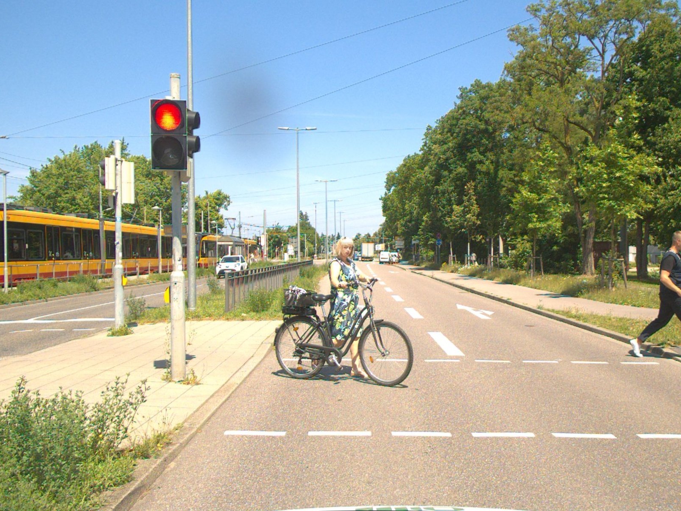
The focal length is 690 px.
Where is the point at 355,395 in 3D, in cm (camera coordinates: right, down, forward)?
(17, 148, 761)

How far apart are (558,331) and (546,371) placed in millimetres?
4887

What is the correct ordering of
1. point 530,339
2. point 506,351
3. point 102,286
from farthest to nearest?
point 102,286, point 530,339, point 506,351

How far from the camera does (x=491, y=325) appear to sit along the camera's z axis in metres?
14.6

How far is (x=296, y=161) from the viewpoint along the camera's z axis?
41618 millimetres

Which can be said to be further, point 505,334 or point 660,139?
point 660,139

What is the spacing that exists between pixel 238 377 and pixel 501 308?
12514 mm

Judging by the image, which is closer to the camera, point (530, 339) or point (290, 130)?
point (530, 339)

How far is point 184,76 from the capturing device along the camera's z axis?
310 inches

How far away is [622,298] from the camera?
1945 cm

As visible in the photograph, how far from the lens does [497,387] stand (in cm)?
778

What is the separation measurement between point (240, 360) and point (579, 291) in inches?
625

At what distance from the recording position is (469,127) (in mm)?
57849

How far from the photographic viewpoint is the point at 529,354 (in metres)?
10.4

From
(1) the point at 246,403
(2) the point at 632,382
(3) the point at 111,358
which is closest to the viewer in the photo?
(1) the point at 246,403

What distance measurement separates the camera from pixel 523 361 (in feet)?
31.6

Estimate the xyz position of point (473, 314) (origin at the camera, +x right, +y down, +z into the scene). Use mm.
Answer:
(3385, 1423, 17383)

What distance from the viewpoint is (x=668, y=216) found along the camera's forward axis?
3098 cm

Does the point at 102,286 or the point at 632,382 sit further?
the point at 102,286

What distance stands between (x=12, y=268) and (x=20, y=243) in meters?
1.42

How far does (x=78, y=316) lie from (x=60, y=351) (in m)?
8.49

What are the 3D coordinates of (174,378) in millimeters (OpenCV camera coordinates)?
(-1873, 1320, 7864)

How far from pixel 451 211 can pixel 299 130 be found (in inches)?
832
